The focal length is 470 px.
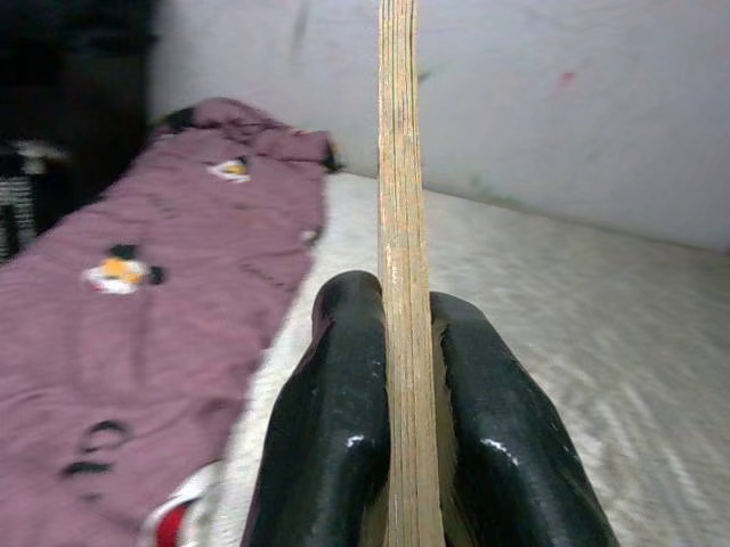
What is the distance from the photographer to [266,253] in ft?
2.740

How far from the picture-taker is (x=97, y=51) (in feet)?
3.068

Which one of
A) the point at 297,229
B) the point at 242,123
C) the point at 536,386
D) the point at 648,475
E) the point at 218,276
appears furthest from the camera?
the point at 242,123

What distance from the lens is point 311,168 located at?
1.216 meters

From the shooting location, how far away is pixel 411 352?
0.253 feet

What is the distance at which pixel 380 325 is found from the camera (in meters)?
0.074

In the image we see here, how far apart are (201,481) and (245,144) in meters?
0.965

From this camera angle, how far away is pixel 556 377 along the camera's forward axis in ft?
2.405

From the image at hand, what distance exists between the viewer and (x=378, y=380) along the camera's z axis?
63mm

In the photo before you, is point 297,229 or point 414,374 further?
point 297,229

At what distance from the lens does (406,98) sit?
0.341 ft

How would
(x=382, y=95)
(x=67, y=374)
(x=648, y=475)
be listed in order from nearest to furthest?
1. (x=382, y=95)
2. (x=67, y=374)
3. (x=648, y=475)

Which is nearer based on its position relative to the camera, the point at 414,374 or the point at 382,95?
the point at 414,374

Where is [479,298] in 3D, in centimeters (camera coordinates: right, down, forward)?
(21.4, 4.9, 89.4)

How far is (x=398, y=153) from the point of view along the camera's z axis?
0.325 ft

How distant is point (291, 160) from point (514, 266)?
62.9cm

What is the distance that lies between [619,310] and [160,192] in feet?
3.230

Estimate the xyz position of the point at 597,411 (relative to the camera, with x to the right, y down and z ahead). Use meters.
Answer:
(0.339, 0.207, 0.684)

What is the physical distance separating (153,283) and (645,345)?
2.873 ft

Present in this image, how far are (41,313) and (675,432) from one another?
90.1 centimetres

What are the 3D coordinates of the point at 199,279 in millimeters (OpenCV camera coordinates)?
(-265, 11, 727)

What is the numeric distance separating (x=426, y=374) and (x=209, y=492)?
0.451 meters
